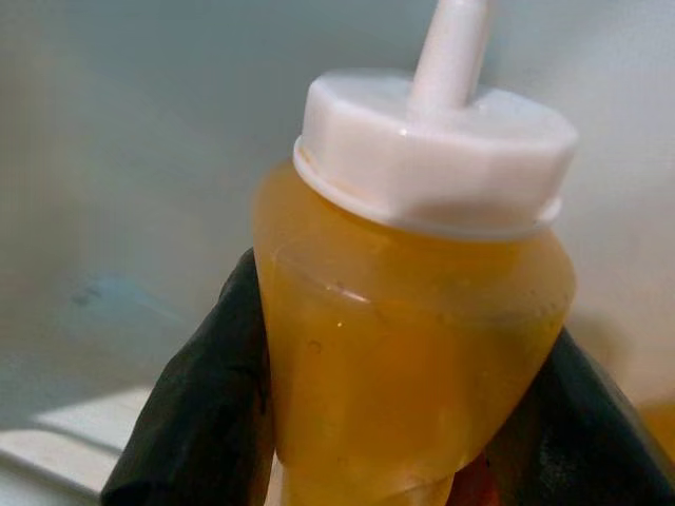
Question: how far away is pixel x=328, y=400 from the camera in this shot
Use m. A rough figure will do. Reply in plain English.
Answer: 0.06 m, roughly.

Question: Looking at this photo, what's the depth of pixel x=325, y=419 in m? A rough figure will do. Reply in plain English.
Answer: Pixel x=325, y=419 sits about 0.06 m away.

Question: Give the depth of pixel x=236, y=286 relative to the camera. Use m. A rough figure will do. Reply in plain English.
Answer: Close to 0.07 m.

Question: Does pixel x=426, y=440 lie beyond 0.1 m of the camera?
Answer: No.

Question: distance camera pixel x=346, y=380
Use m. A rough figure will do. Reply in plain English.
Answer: It's roughly 0.06 m from the lens.

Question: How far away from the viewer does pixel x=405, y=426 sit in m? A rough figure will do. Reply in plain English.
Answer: Somewhere near 0.06 m.

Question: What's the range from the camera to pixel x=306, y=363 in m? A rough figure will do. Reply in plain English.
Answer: 0.06 m, roughly.

